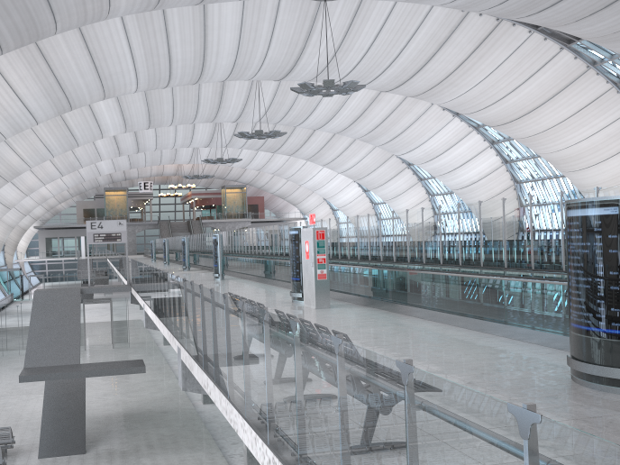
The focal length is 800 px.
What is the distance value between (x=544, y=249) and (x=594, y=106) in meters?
40.1

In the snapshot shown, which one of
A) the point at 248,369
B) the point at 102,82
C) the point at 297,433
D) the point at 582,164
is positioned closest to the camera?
the point at 297,433

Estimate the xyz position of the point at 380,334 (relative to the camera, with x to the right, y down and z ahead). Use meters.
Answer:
(1.13, 1.64, 12.77)

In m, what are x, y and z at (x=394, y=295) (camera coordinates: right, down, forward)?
(1.75, 1.30, 16.59)

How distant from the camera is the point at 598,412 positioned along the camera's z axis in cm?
686

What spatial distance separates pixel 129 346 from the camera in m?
51.0

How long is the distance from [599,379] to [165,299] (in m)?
9.23

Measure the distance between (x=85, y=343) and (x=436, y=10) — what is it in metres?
29.3

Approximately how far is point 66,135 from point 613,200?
193ft

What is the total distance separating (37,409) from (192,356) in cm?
2407

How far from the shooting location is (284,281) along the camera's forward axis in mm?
26125

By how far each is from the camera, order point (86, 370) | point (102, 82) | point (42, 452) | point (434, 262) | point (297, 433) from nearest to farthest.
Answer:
point (297, 433) → point (434, 262) → point (86, 370) → point (42, 452) → point (102, 82)

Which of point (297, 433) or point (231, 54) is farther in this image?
point (231, 54)

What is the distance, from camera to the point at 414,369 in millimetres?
3208

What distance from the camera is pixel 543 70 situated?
48.7 metres

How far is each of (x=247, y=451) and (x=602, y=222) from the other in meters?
17.4

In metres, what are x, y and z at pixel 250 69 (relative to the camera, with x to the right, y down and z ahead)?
(-3.60, -9.92, 48.90)

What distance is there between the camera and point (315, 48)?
4678 centimetres

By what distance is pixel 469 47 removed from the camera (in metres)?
47.4

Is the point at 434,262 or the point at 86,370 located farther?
the point at 86,370

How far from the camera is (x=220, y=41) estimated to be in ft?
146

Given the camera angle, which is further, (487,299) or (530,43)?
(530,43)

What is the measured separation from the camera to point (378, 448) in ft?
12.0
